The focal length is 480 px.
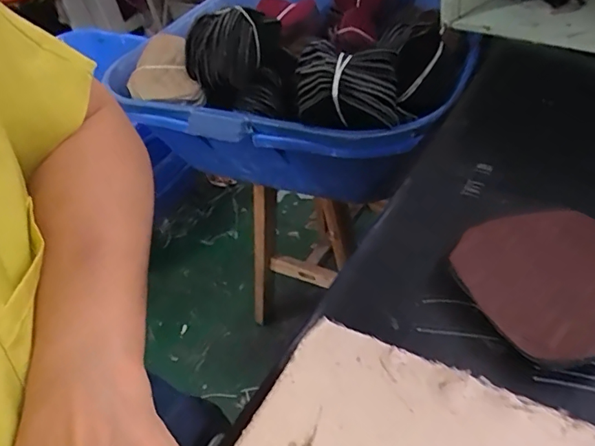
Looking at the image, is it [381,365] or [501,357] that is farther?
[501,357]

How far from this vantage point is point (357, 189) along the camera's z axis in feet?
1.990

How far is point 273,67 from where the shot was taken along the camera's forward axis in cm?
69.0

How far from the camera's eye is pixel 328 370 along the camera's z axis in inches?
9.55

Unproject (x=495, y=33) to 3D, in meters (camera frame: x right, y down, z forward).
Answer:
(0.249, -0.237, 0.608)

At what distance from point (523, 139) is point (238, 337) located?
0.882 metres

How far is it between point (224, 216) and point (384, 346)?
4.714 feet

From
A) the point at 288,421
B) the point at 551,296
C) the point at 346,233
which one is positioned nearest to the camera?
the point at 288,421

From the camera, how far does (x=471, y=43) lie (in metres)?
0.625

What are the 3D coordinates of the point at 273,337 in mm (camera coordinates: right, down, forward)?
(-59, 287, 1210)

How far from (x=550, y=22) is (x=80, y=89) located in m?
0.517

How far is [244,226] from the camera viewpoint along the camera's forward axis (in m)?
1.587

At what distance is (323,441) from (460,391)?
0.221 feet

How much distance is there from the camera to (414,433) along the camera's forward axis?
0.215 metres

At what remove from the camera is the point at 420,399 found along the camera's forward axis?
0.225 m

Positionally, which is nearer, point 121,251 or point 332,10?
point 121,251

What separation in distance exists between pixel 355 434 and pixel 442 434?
38mm

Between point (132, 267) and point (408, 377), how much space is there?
0.528ft

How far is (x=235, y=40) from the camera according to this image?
58.1 centimetres

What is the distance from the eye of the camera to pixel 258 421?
228mm

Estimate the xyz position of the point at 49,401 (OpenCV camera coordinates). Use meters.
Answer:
(-0.107, 0.077, 0.210)

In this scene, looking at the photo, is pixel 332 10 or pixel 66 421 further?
pixel 332 10

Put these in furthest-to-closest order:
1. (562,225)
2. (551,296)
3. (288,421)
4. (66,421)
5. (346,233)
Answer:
(346,233) > (562,225) > (551,296) > (288,421) > (66,421)
